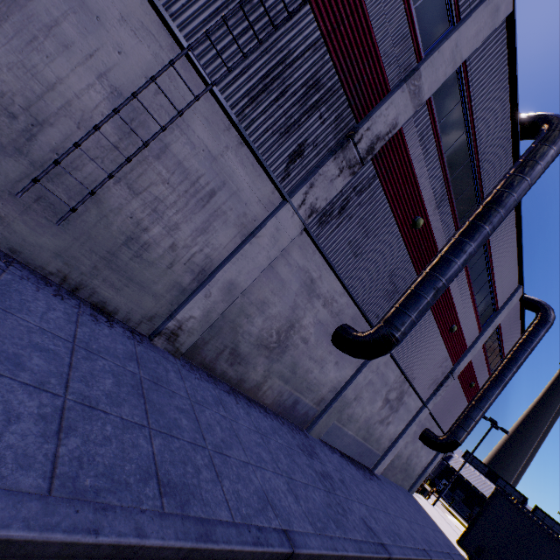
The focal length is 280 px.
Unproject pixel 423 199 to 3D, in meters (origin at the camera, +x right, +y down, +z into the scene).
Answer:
(5.33, -3.00, 10.38)

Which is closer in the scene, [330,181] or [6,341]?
[6,341]

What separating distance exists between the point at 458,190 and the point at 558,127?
3898mm

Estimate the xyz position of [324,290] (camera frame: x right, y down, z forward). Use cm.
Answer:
(148, 34, 938)

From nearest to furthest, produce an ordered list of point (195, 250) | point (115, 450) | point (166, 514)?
point (166, 514)
point (115, 450)
point (195, 250)

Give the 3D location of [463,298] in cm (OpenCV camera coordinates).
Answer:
(971, 100, 1484)

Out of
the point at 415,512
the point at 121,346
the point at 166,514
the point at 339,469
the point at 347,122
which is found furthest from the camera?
the point at 415,512

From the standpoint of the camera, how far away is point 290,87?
21.4ft

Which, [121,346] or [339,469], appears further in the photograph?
[339,469]

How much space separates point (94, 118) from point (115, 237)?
7.06 ft

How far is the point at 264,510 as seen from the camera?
466cm

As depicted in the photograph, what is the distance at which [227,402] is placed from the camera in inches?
290

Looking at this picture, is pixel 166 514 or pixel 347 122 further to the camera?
pixel 347 122

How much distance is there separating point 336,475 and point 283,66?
1215 centimetres

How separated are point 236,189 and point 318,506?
25.1 feet

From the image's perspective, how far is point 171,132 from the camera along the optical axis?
222 inches

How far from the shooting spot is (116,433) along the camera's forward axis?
3541 mm

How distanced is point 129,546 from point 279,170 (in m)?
7.06

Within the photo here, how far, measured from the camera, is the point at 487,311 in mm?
17469

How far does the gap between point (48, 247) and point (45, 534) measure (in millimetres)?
4808

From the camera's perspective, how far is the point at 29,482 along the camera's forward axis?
2.35 metres

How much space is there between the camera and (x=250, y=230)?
7.27 metres

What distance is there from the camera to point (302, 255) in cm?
840
